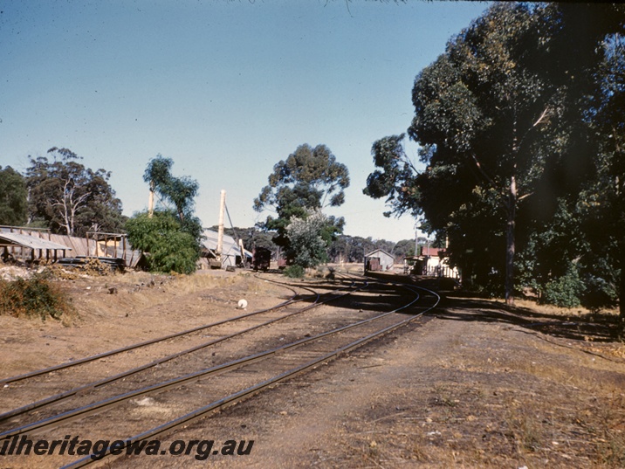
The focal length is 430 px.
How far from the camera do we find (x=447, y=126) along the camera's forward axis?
2144 cm

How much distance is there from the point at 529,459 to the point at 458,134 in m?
19.0

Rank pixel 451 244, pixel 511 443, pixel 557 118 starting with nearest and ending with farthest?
pixel 511 443, pixel 557 118, pixel 451 244

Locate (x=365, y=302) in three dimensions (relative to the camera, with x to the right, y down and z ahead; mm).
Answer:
(2591, 3342, 21052)

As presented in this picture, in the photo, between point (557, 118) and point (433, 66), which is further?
point (433, 66)

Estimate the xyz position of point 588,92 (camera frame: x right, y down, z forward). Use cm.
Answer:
(903, -465, 1399)

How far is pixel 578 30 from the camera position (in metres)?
12.4

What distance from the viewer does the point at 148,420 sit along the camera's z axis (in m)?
5.56

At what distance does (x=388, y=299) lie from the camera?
2339 cm

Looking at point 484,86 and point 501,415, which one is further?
point 484,86

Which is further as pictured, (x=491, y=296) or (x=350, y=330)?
(x=491, y=296)

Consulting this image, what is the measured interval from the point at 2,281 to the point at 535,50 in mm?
18108

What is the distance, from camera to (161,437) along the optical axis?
502 cm

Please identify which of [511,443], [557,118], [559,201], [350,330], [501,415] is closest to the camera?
[511,443]

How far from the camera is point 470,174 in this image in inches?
1007

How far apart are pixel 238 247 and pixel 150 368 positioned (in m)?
58.4

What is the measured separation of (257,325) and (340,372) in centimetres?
554

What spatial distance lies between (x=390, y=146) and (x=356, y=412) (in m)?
28.7

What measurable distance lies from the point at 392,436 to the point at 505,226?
23.9 m

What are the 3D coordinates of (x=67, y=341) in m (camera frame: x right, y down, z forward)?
(-5.88, 2.56, 10.32)

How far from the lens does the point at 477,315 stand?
17.5m

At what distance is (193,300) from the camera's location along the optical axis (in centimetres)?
1779

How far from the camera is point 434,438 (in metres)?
5.08
